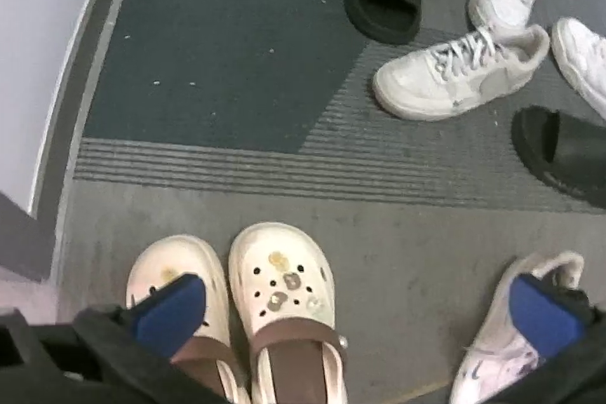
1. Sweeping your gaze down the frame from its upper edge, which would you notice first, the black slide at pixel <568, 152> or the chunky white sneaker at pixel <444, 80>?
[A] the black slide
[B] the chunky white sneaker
B
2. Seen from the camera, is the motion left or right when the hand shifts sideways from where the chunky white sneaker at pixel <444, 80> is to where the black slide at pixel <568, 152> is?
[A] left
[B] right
B
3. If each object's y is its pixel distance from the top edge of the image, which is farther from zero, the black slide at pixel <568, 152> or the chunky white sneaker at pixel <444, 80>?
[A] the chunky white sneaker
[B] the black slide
B
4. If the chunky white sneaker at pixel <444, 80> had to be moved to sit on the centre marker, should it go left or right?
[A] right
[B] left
B
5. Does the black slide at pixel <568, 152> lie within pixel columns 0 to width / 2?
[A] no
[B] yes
A
